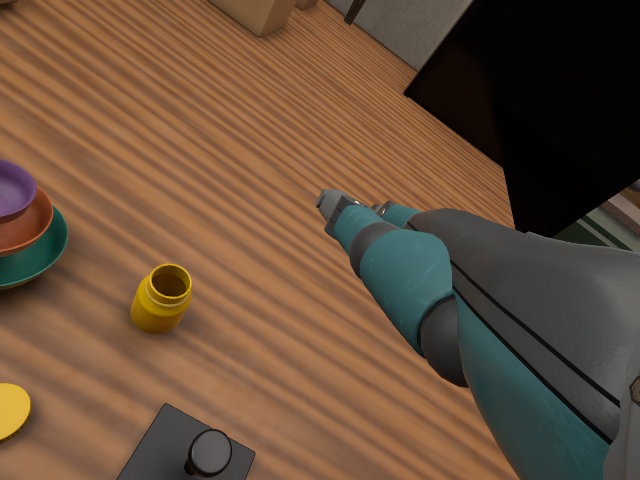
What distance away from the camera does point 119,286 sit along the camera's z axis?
1.709ft

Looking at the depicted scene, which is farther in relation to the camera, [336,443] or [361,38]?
[361,38]

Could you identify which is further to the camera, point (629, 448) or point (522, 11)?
point (522, 11)

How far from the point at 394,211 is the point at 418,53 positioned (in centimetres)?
524.4

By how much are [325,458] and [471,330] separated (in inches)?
20.95

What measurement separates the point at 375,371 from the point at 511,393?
24.91 inches

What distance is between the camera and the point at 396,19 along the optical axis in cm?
456.6

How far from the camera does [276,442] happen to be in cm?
50.2

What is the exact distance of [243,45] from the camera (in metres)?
1.150

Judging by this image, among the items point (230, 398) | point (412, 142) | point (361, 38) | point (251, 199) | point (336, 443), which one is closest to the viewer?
point (230, 398)

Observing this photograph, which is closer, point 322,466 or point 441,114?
point 322,466

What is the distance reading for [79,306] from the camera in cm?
48.0

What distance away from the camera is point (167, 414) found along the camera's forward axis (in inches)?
17.72

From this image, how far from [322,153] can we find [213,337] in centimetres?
61.1

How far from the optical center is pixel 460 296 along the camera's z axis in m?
0.082

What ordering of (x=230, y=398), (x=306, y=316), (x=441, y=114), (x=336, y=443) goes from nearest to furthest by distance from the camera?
1. (x=230, y=398)
2. (x=336, y=443)
3. (x=306, y=316)
4. (x=441, y=114)

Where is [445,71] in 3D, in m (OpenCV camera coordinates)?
(0.516, -0.692, 1.557)

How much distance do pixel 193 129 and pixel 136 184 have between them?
0.216 metres

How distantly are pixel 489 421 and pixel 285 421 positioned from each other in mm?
511

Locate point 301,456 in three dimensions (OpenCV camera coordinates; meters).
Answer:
(-0.025, 0.290, 0.508)

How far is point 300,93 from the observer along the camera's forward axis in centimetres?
115.1

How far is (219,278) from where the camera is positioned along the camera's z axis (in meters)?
0.610

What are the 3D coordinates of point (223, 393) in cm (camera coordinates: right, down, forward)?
(-12.9, 20.5, 50.5)
